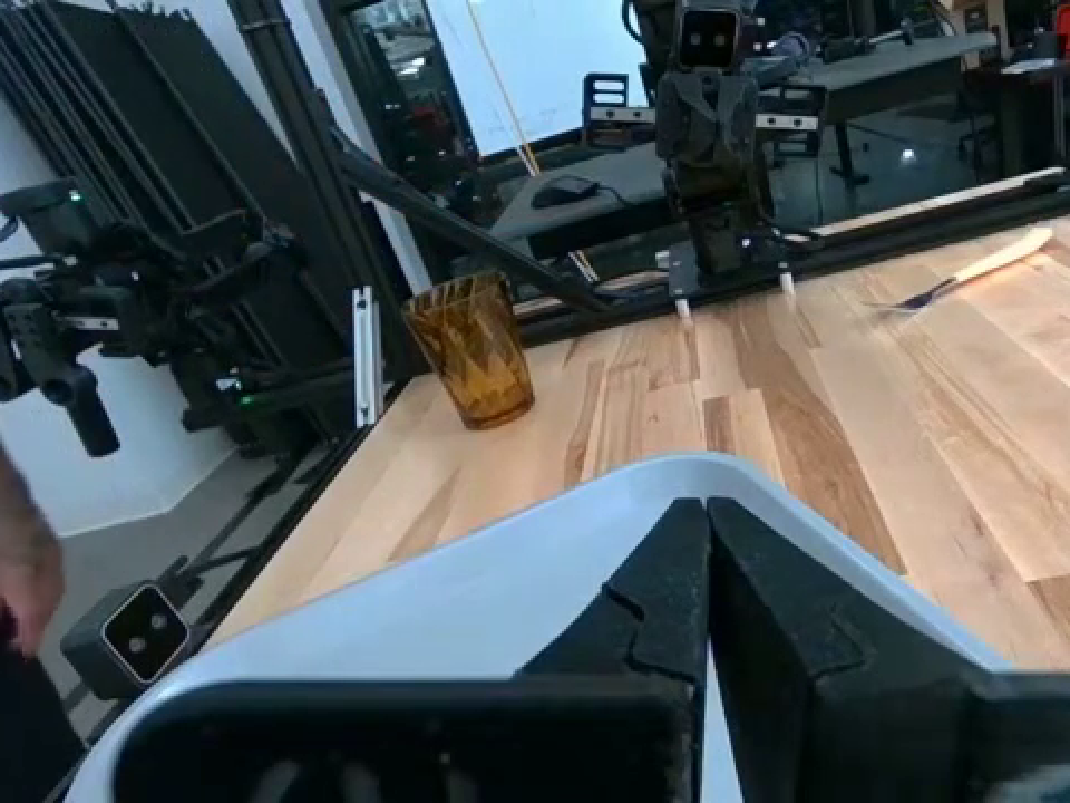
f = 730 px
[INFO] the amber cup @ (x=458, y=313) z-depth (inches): 23.0
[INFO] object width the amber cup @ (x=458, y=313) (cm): 7.4
